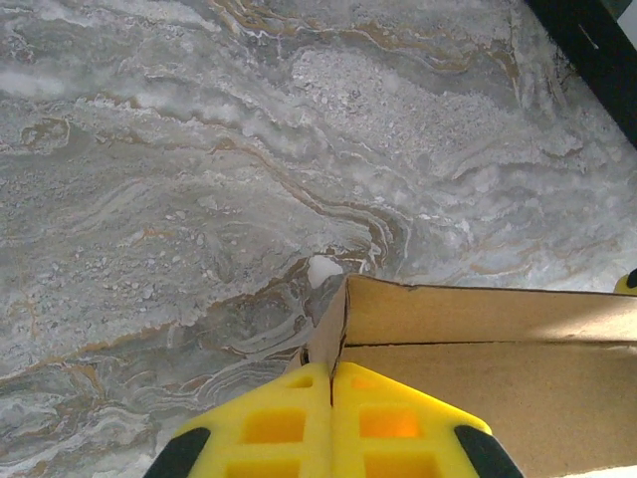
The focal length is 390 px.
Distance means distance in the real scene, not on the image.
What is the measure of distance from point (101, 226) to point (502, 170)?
10.04 inches

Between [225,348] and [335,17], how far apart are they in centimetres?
20.8

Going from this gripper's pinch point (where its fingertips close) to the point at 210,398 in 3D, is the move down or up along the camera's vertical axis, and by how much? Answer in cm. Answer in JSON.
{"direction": "down", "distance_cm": 5.3}

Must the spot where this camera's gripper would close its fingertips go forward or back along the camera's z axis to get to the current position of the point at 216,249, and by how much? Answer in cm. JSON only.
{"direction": "forward", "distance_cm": 12.4}

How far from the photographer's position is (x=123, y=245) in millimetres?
203

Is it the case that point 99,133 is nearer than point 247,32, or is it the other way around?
point 99,133

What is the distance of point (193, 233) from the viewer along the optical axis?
0.700 feet

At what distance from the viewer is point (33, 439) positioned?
0.190 meters

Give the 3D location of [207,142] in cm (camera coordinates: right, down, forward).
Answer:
(-6.4, -5.4, 21.6)

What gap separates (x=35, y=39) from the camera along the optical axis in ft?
0.631

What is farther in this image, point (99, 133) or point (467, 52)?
point (467, 52)

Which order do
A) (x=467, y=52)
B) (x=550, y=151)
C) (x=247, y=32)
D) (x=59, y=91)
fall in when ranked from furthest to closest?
(x=550, y=151) → (x=467, y=52) → (x=247, y=32) → (x=59, y=91)

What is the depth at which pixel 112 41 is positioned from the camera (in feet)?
0.664

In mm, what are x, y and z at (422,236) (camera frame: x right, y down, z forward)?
(65, -2, 255)

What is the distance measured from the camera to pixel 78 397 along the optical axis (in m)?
0.196

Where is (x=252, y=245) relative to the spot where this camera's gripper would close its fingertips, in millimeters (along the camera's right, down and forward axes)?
(-42, -32, 130)

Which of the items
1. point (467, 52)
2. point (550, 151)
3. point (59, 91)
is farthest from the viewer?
point (550, 151)

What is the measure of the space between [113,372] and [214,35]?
0.191 m

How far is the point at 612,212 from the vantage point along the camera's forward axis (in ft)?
0.997

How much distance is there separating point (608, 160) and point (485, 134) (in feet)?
0.384

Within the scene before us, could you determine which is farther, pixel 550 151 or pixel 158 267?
pixel 550 151

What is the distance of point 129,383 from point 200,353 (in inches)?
1.50

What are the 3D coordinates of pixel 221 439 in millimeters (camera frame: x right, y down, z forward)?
(-16, 31, 61)

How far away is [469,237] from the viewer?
10.44 inches

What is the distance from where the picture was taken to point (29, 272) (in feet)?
0.625

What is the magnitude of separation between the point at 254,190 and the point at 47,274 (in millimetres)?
112

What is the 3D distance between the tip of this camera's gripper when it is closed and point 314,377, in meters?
0.013
